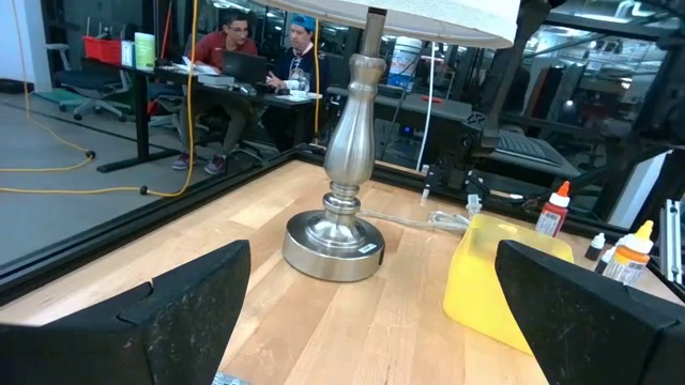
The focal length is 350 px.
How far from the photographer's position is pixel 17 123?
3.058m

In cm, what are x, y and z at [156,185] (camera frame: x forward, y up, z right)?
(244.4, 7.6, -133.8)

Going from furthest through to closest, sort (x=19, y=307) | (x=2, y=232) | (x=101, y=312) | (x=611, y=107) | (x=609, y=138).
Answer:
(x=611, y=107) > (x=2, y=232) > (x=609, y=138) > (x=19, y=307) > (x=101, y=312)

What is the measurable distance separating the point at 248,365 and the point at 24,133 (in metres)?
3.734

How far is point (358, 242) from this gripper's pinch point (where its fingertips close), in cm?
32.9

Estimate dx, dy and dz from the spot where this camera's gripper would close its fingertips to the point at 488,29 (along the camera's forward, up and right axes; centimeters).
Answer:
(16.2, 15.1, 10.3)

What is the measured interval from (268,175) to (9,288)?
0.451 meters

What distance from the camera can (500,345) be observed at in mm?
360

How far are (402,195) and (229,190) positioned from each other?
358 millimetres

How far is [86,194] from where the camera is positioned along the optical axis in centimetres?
215.0

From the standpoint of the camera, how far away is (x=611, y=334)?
0.218ft

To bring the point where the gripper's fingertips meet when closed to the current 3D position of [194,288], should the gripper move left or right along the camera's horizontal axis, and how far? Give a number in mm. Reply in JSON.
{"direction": "left", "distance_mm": 42}

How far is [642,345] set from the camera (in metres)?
0.060

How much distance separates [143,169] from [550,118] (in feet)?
11.731

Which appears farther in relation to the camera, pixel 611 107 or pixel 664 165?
pixel 611 107

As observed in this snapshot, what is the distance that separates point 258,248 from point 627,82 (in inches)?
146.70

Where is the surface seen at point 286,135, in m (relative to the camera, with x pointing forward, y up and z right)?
(2.801, 0.492, -0.478)

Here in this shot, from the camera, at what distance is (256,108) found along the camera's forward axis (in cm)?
248.0

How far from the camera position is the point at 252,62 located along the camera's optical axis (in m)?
2.300

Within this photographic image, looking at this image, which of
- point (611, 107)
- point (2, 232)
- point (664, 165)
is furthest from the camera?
point (611, 107)

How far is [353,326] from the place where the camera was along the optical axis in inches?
13.66

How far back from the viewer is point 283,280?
0.395 meters

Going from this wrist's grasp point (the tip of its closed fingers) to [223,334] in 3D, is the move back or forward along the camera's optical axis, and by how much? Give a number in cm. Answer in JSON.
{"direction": "back", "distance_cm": 2.1}

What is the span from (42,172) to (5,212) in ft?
1.931

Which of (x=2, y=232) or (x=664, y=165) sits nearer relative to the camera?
(x=664, y=165)

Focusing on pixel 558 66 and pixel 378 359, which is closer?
pixel 378 359

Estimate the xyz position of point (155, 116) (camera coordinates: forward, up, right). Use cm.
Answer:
(348.1, 81.2, -191.9)
